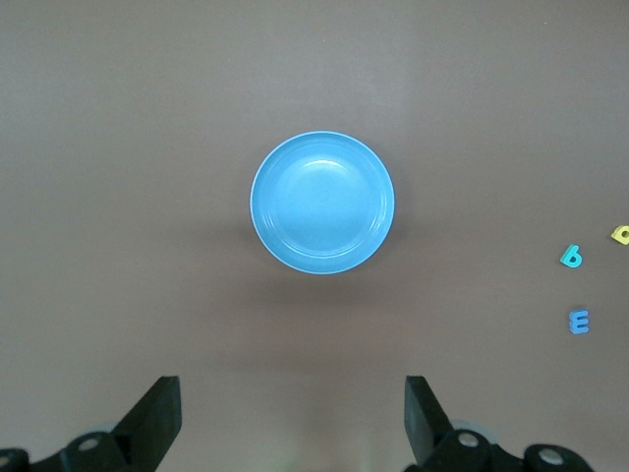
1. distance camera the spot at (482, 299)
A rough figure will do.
About 58 cm.
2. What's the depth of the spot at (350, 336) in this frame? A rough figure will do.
About 60 cm.
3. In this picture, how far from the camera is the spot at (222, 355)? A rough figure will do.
About 61 cm.
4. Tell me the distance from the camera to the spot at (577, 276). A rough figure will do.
About 57 cm.
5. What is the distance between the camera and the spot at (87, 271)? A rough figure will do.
About 58 cm.
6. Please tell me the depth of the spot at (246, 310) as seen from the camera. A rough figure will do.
About 59 cm.
